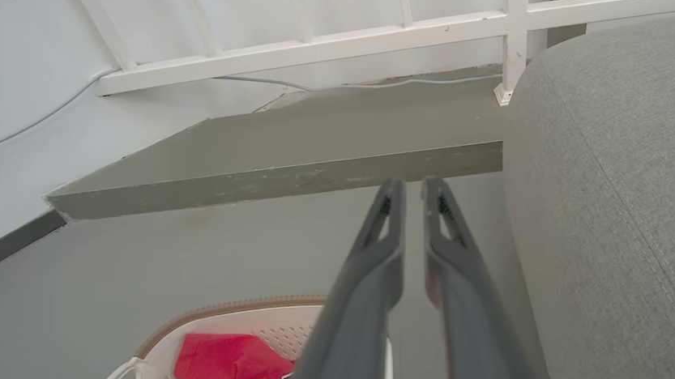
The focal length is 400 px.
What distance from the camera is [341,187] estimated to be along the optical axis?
80.4 centimetres

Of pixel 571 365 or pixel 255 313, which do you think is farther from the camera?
pixel 255 313

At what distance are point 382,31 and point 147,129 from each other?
0.600m

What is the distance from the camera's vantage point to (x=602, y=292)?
0.229 metres

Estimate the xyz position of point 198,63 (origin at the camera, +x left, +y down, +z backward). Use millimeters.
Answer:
(273, -252, -821)

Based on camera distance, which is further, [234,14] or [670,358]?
[234,14]

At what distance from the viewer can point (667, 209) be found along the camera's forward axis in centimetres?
20.9

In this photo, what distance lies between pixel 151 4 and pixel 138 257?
0.522 meters

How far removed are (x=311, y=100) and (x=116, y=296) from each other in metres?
0.564

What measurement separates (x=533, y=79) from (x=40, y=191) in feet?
3.235

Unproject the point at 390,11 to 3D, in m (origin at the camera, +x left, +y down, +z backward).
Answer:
(-0.126, -0.430, -0.924)

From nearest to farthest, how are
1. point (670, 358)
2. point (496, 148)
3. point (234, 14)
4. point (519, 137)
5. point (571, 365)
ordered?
point (670, 358), point (571, 365), point (519, 137), point (496, 148), point (234, 14)

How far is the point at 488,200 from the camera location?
2.234 ft

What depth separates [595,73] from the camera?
32.4 cm

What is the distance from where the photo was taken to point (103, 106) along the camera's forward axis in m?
0.907

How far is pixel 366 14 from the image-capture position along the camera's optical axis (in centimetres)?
94.8

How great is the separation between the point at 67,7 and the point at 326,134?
1.776 ft

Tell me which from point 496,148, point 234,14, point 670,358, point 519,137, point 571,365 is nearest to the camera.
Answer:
point 670,358

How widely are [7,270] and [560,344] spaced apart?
1.030 metres

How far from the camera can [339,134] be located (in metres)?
0.837

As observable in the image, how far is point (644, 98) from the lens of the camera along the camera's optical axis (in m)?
0.272

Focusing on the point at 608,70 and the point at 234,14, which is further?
the point at 234,14

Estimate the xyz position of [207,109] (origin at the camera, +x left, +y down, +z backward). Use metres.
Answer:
(0.321, -0.201, -1.037)
